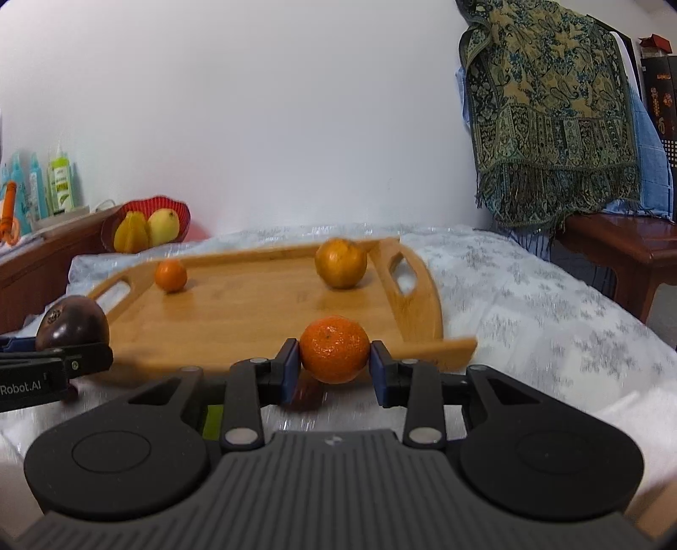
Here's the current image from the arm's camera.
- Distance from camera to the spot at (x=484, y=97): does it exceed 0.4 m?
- Yes.
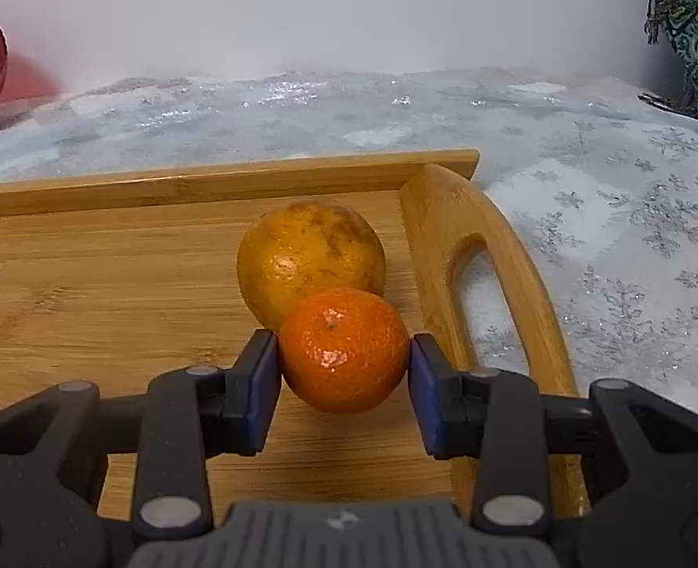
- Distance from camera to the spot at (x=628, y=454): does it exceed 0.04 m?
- Yes.
